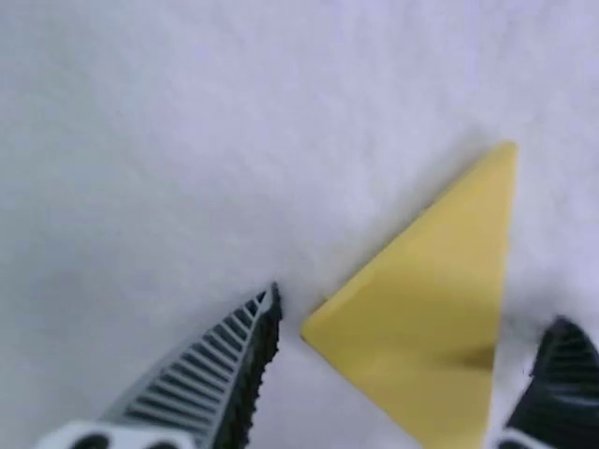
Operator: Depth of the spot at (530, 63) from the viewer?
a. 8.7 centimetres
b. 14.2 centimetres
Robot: a.
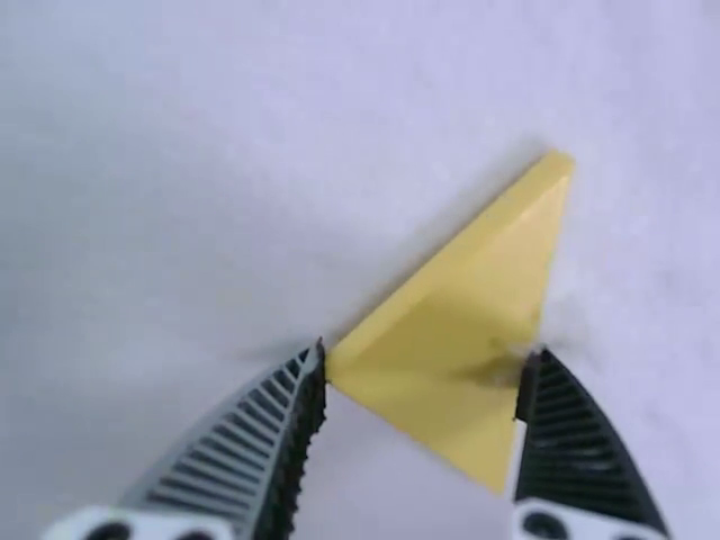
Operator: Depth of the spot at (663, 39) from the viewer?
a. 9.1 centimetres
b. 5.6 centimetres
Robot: a.
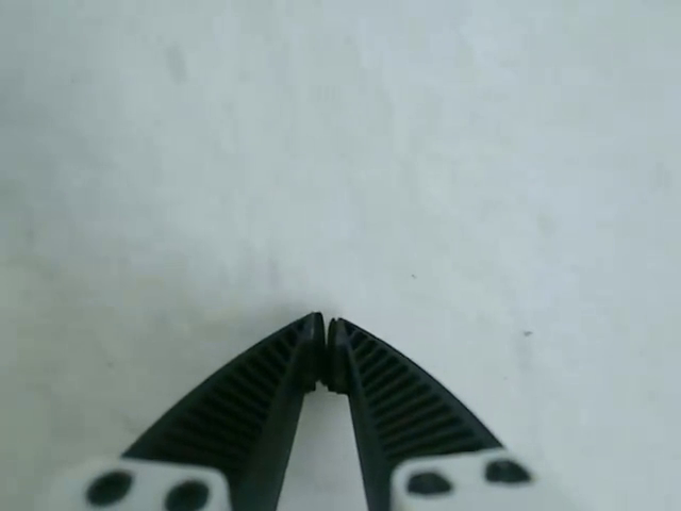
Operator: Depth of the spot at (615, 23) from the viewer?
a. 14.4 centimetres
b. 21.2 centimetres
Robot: a.
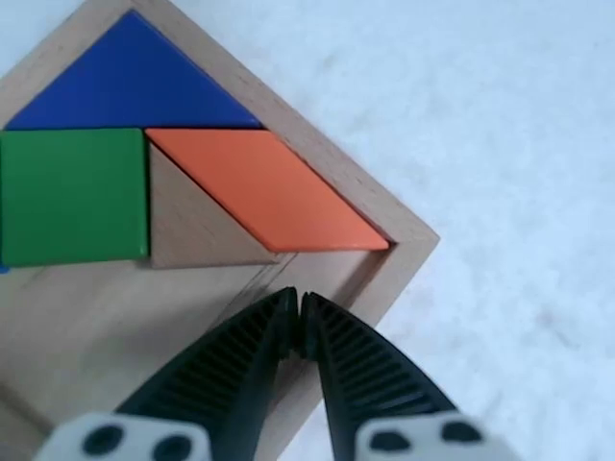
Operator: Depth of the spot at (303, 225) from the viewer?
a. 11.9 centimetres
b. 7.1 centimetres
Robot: a.
